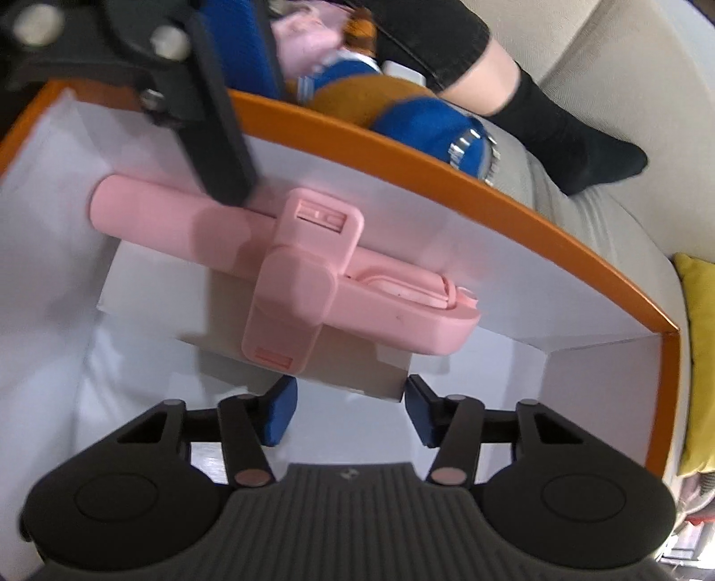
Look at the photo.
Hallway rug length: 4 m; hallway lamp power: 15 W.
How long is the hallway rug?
4 m
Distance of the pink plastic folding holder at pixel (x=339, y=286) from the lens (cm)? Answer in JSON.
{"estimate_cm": 11.2}
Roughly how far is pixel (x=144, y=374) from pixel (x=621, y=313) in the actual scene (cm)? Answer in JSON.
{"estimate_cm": 24.1}
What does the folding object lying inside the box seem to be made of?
It seems to be made of smooth plastic.
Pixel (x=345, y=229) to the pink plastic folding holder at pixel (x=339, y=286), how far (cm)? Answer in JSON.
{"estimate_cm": 1.9}
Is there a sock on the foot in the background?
Yes, a black one.
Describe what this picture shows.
A gripper is held over a white box with an orange-brown rim that has a pink folding object and a pale block inside, with a sofa, a person's leg and some toys in the background.
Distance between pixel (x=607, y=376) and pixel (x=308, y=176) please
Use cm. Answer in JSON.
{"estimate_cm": 18.5}
